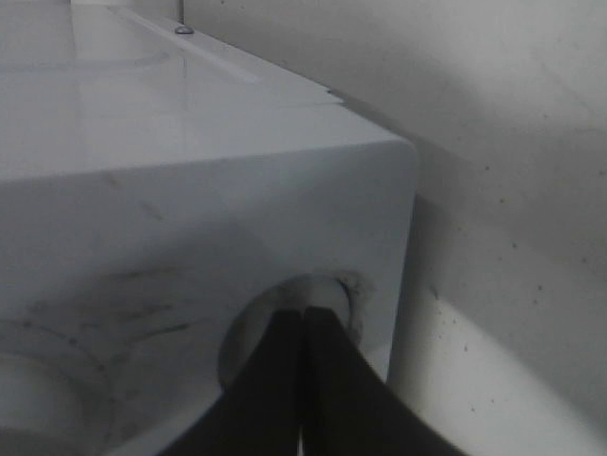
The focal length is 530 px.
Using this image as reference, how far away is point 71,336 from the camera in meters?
0.094

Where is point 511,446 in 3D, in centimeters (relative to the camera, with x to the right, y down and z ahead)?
(5.1, 5.3, 13.4)

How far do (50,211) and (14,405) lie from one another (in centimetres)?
2.9

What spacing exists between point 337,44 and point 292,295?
10.2cm

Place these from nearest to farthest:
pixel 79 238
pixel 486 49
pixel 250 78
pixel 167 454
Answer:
1. pixel 167 454
2. pixel 79 238
3. pixel 486 49
4. pixel 250 78

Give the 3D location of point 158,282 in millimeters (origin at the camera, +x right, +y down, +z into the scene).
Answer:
(-26, 10, 97)

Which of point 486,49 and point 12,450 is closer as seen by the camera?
point 12,450

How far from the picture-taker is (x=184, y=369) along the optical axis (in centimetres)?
10.8

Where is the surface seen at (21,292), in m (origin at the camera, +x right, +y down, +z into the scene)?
(-0.045, 0.010, 0.087)

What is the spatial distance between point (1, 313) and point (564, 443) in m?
0.116

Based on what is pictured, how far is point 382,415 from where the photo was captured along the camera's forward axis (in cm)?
7.7

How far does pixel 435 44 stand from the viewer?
0.138 meters

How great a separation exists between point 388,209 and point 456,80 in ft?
0.134

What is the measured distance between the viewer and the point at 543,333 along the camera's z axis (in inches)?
4.73

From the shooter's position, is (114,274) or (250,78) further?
(250,78)

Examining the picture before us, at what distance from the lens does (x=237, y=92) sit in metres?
0.142

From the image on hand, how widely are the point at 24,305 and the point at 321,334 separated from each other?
52mm

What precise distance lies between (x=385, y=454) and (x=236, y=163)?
54mm

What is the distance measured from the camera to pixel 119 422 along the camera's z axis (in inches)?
4.17

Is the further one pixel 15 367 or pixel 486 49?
pixel 486 49

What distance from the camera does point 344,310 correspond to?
0.403 ft

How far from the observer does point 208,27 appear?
0.296 m

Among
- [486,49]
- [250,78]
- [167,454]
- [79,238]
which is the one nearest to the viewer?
[167,454]
